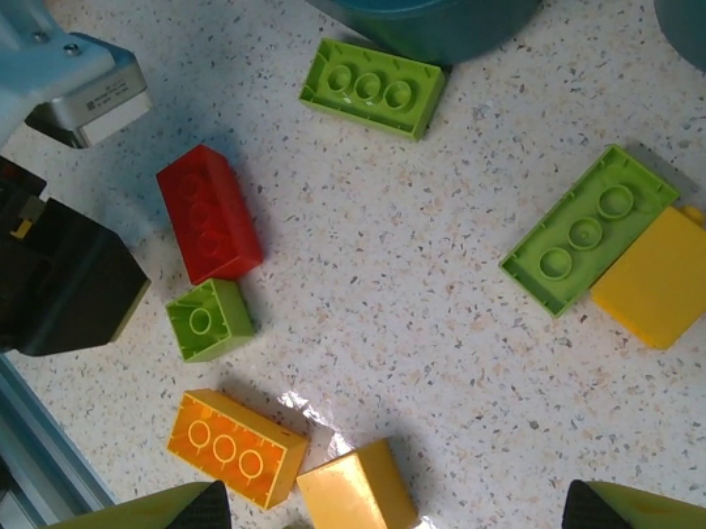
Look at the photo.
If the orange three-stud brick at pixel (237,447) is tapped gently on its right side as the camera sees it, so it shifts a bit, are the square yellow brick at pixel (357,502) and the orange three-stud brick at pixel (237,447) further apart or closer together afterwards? Further apart.
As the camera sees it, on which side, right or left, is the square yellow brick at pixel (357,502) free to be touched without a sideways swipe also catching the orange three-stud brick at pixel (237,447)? Right.
